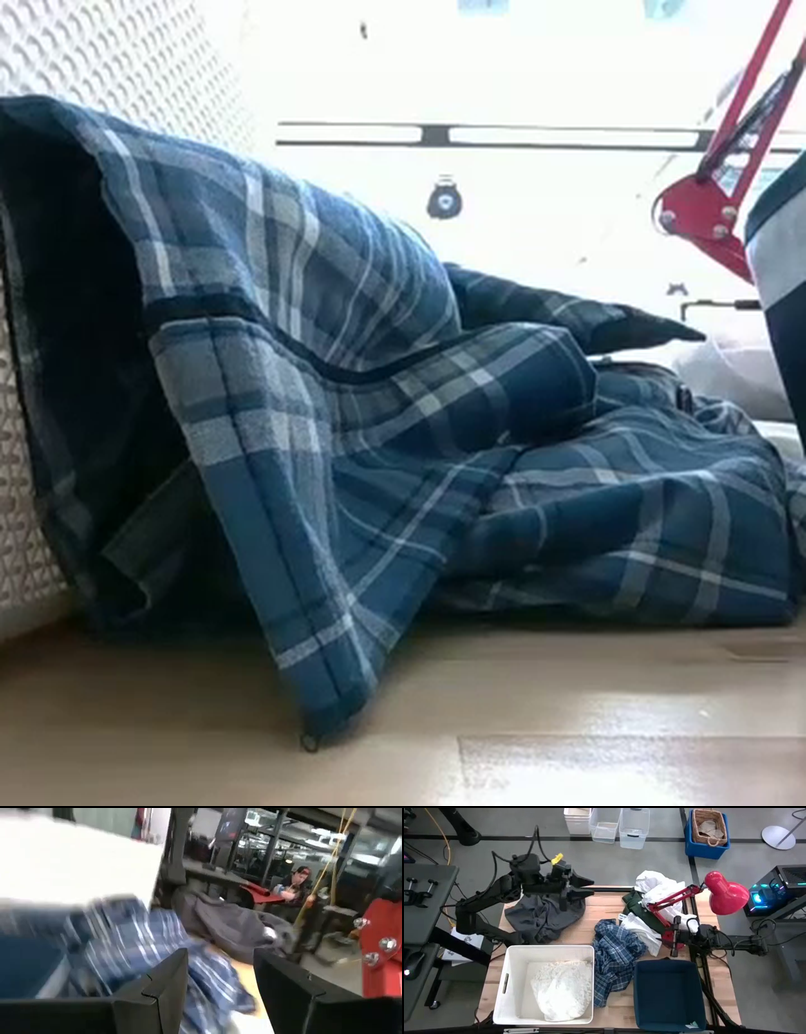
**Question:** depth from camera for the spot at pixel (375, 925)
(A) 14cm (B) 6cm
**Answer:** A

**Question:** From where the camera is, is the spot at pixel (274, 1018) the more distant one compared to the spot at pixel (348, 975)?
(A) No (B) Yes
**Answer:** A

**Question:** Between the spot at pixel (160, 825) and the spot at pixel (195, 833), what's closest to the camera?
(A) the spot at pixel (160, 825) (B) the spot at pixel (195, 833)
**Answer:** A

